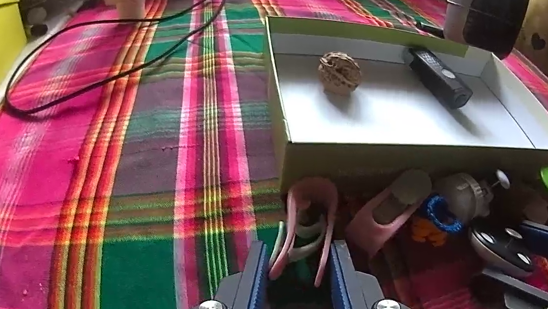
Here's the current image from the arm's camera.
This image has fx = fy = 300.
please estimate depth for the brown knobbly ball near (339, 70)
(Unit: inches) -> 7.7 inches
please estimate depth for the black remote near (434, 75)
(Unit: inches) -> 8.7 inches
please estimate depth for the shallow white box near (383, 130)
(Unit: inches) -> 7.6 inches
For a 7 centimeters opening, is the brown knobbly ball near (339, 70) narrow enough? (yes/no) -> yes
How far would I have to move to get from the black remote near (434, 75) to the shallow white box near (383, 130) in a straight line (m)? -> 0.080 meters
